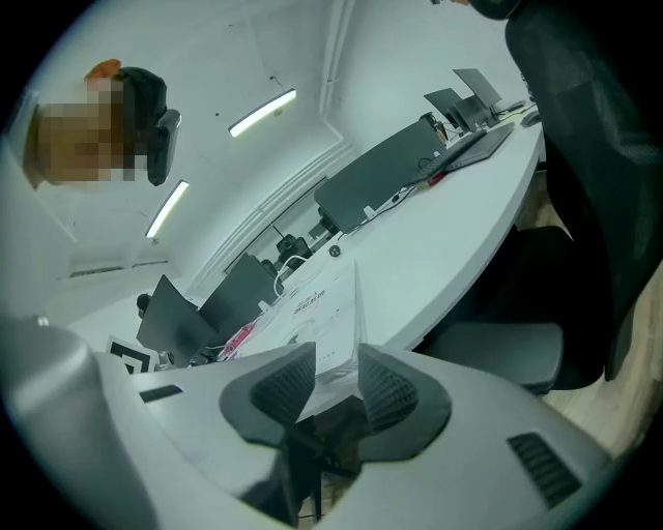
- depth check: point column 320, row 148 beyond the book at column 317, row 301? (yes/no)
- yes
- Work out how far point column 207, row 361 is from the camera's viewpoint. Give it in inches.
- 26.5in
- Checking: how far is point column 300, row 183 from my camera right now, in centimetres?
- 323.4cm
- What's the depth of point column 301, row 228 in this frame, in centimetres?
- 380.7cm
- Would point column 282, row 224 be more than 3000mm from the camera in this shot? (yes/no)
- yes
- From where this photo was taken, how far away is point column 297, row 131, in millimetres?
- 2802mm
